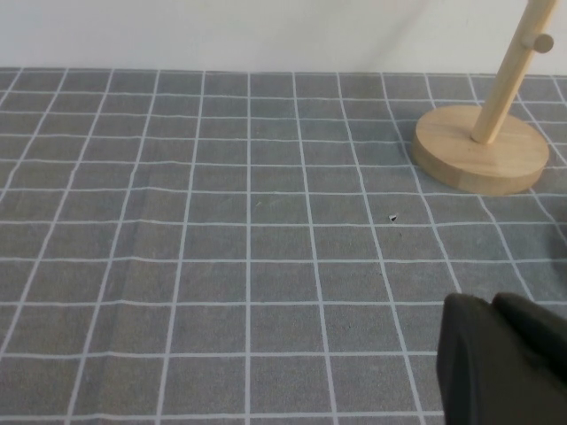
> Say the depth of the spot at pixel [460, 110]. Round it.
Depth: 56 cm.
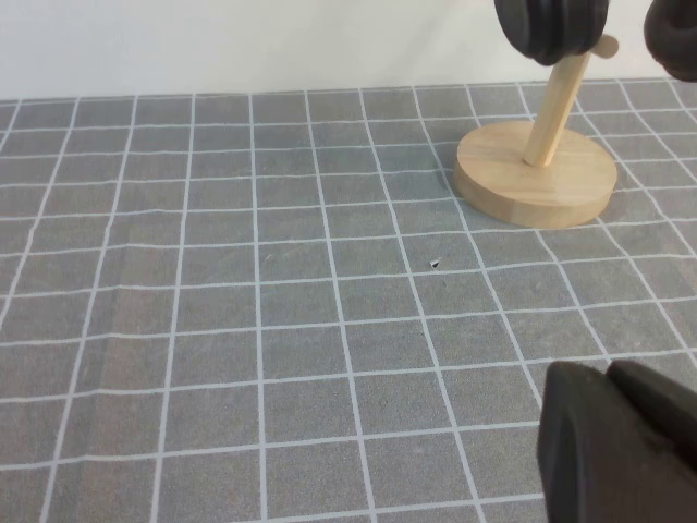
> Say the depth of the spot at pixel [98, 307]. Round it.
Depth: 43 cm.
